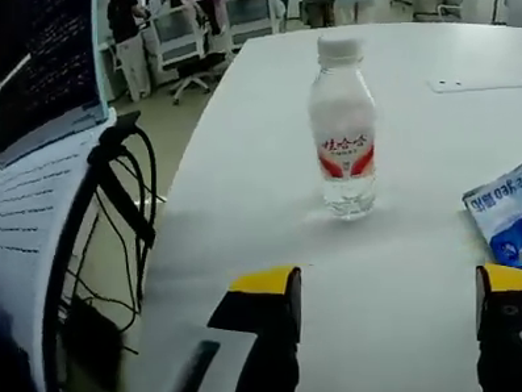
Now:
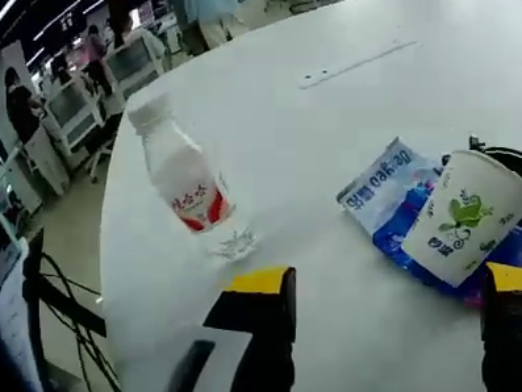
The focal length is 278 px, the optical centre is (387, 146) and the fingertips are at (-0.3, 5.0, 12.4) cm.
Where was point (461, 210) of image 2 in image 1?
out of view
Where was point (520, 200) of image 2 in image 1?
out of view
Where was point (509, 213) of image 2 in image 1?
out of view
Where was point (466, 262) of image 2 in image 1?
out of view
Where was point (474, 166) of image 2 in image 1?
out of view
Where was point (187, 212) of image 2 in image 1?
[334, 155]
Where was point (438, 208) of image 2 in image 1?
out of view
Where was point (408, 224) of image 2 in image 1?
out of view
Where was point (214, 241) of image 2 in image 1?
[340, 193]
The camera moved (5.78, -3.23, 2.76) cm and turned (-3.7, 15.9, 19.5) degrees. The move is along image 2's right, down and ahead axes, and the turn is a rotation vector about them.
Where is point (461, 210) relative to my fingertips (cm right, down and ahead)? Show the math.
Match in image 1: out of view, so can't triangulate
Depth by eye: about 16.4 cm
Right of the camera: about 4.5 cm
Down from the camera: about 3.9 cm
From the fingertips = (right, down, depth) - fingertips = (4.5, 3.9, 16.4) - (-0.3, 5.0, 12.4) = (4.8, -1.1, 4.0) cm
Would closing now pinch that exact spot? no
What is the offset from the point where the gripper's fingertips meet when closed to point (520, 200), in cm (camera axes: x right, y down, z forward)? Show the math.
Match in image 1: out of view, so can't triangulate
Depth by eye: about 16.4 cm
Right of the camera: about 8.6 cm
Down from the camera: about 3.5 cm
From the fingertips = (right, down, depth) - fingertips = (8.6, 3.5, 16.4) - (-0.3, 5.0, 12.4) = (8.9, -1.5, 4.0) cm
Would closing now pinch that exact spot? no
